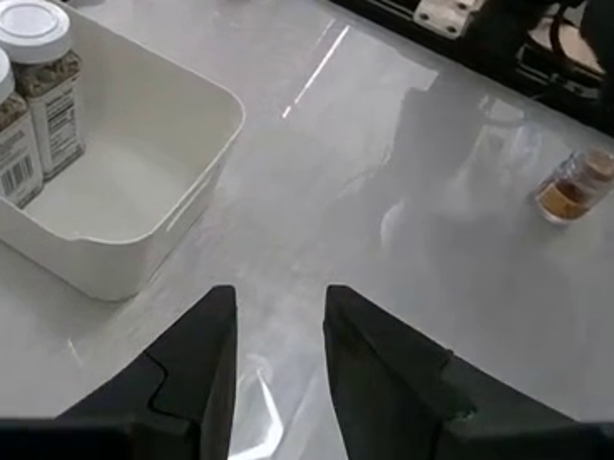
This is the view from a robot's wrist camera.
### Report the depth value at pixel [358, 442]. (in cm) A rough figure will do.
9

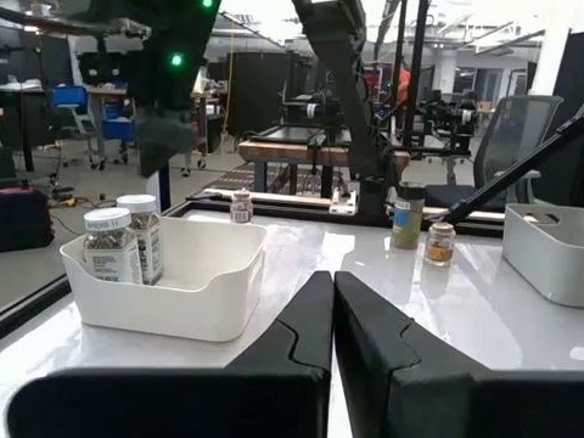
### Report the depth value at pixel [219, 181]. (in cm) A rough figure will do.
443

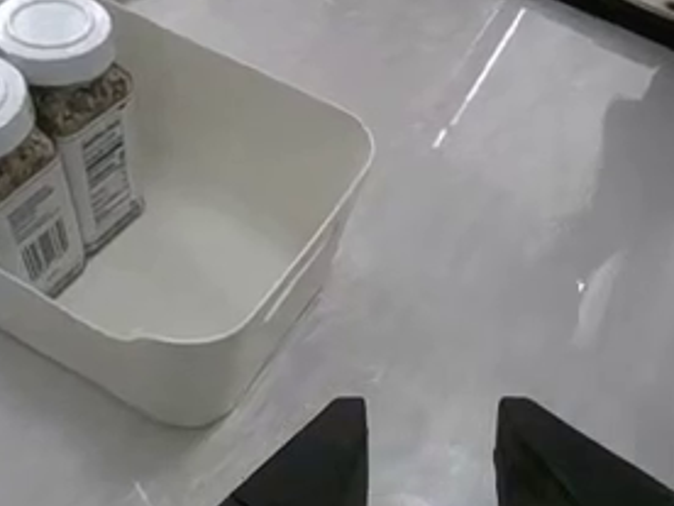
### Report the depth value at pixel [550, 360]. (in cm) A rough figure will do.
37

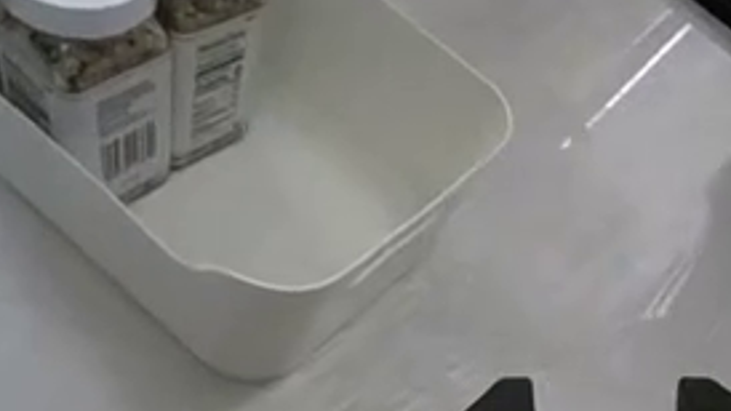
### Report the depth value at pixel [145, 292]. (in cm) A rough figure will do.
33

